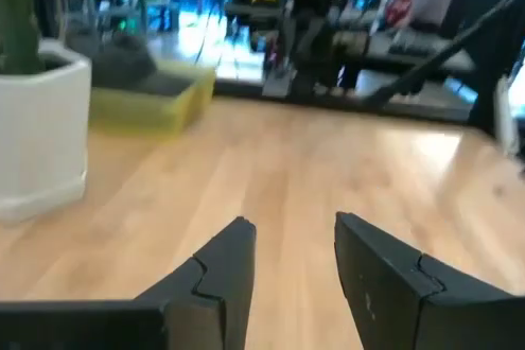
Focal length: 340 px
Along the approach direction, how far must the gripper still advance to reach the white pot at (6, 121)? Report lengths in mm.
175 millimeters.
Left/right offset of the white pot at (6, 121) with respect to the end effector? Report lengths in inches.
Left by 8.6 inches.
